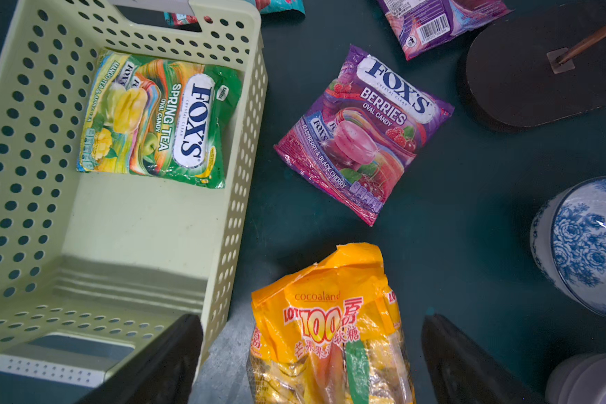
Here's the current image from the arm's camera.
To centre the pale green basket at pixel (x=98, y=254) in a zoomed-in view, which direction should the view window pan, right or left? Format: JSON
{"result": "left"}
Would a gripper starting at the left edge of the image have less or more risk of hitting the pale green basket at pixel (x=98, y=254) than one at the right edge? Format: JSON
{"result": "more"}
